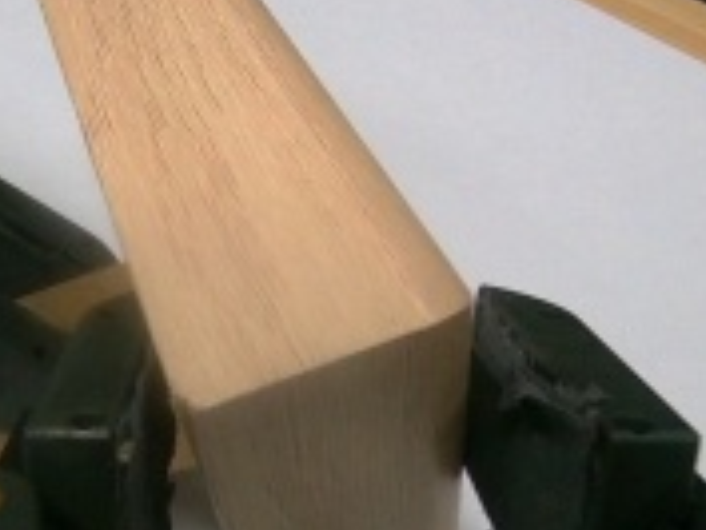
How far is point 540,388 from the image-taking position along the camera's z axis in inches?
3.21

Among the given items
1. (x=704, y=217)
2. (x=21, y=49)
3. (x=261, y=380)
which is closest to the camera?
(x=261, y=380)

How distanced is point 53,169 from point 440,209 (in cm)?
12.9

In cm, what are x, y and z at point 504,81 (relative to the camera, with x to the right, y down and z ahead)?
(5.8, -7.2, 35.8)

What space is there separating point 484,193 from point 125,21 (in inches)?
7.93

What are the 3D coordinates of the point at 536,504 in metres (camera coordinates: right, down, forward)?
(0.017, 0.022, 0.082)

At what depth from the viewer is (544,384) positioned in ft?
0.267

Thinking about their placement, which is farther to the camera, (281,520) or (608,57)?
(608,57)

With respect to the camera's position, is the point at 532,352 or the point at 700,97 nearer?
the point at 532,352

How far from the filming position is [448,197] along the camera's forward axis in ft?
0.972

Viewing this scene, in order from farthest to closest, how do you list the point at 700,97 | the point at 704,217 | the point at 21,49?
the point at 700,97 > the point at 21,49 > the point at 704,217

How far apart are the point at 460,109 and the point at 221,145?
25.7 cm

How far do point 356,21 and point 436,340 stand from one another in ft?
1.070

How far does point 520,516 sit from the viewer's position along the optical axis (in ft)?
0.278

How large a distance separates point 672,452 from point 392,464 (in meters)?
0.025

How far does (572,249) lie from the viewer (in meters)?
0.284

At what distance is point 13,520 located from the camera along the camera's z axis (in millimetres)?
62

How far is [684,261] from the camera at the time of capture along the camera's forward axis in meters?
0.286

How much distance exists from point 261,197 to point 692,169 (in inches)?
10.70

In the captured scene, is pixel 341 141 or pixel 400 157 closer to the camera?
pixel 341 141

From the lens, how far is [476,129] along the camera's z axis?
32.9 centimetres

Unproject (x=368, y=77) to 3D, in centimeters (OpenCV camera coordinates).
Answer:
(0.5, -7.3, 34.8)

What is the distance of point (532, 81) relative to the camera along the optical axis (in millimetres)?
360
